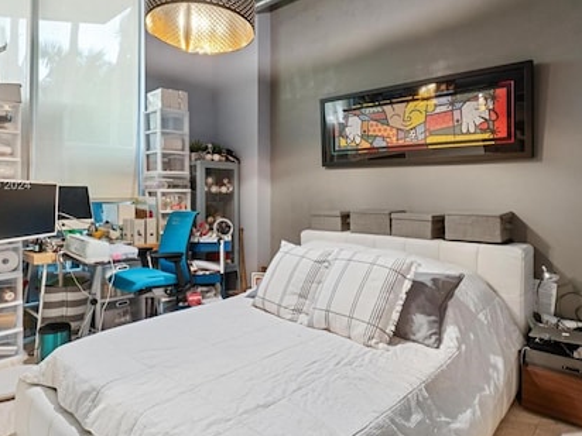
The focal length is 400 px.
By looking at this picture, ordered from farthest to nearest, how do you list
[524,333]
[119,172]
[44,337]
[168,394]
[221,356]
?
[119,172], [44,337], [524,333], [221,356], [168,394]

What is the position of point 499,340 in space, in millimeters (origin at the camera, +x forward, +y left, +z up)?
(2119, -1102, -640)

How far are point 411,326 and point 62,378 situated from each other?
1.54m

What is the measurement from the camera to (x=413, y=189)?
9.83 ft

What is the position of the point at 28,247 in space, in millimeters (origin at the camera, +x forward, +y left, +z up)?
(3189, 2044, -217)

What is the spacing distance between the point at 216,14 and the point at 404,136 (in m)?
1.68

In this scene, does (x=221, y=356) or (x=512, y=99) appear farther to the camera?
(x=512, y=99)

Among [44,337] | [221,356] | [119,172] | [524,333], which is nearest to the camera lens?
[221,356]

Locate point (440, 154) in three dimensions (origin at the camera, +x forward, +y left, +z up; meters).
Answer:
(2.78, -1.07, 0.46)

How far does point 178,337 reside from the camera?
1.95m

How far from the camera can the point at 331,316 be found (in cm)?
204

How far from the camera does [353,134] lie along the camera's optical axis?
327 cm

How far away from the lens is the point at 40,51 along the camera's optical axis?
346cm

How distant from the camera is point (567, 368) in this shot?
2.06 meters

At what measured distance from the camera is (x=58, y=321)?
10.6 ft

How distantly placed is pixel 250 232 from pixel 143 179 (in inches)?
49.1

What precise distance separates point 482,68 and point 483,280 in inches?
54.7

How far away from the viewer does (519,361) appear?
87.0 inches

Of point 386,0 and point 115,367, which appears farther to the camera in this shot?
point 386,0

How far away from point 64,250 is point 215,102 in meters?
2.34

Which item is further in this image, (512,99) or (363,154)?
(363,154)

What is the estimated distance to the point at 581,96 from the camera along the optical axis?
2232 millimetres

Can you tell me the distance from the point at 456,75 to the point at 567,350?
5.84ft
